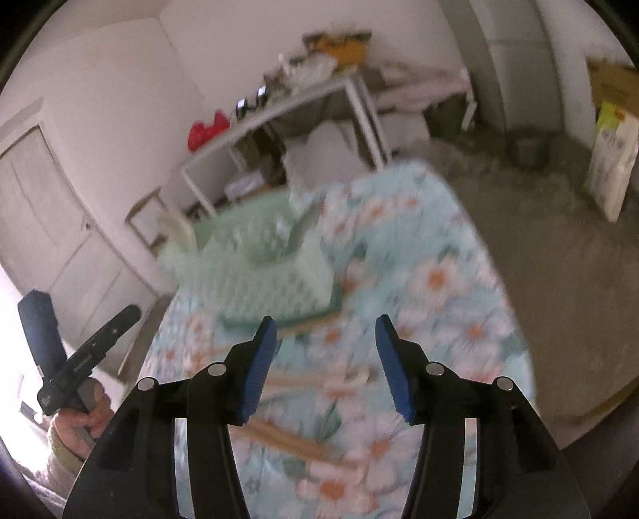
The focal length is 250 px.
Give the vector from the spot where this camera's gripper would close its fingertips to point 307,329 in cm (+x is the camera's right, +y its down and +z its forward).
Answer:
(-2.1, 3.0, 11.2)

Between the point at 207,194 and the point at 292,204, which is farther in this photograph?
the point at 207,194

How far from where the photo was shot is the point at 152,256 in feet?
4.70

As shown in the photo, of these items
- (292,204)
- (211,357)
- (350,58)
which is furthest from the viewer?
(350,58)

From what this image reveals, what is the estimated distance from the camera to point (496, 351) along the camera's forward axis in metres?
0.15

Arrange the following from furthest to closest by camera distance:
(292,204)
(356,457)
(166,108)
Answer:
1. (166,108)
2. (292,204)
3. (356,457)

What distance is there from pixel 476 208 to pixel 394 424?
106.2 cm

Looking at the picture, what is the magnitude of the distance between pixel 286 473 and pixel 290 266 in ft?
0.56

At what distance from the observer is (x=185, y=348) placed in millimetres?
306

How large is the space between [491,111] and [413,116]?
68.5 centimetres

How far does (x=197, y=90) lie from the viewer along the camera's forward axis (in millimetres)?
1838

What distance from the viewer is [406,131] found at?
4.894 feet

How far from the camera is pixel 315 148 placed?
144.6 cm

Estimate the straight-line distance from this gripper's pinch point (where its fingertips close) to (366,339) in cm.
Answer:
9.0

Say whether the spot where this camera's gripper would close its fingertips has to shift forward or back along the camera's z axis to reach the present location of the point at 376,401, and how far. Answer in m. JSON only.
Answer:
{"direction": "forward", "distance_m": 0.033}

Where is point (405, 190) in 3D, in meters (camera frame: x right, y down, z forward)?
(0.112, -0.105, 0.332)

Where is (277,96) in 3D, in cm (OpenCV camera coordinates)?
(-25.9, -87.5, 105.7)

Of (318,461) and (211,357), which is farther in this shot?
(211,357)

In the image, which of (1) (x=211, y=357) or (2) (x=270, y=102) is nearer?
(1) (x=211, y=357)

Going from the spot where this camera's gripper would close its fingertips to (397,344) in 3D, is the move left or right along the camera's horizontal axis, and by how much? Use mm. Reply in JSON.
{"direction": "right", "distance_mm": 26}

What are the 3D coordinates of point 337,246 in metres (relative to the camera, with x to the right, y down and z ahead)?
(0.013, -0.020, 0.301)

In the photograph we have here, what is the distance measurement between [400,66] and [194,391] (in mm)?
2228

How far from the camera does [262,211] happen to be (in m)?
0.21

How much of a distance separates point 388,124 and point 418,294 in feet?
5.44

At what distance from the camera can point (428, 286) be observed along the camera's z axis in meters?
0.21

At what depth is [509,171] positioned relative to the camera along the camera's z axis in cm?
100.3

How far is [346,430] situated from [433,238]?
207mm
